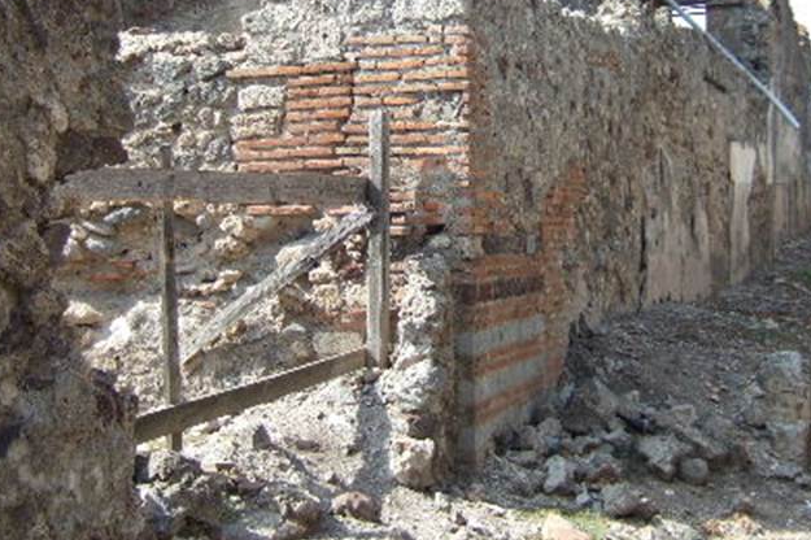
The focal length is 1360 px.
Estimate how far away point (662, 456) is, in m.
6.012
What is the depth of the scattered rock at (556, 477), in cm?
553.1
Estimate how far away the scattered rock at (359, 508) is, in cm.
444.9
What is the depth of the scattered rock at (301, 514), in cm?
413.3
